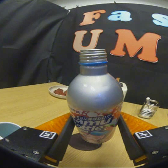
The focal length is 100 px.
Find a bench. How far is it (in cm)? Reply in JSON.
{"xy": [18, 102], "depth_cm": 36.3}
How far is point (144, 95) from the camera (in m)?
0.675
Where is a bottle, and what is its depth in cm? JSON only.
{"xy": [94, 99], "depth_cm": 9.3}
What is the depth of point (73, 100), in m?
0.101
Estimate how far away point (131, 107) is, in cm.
56.2
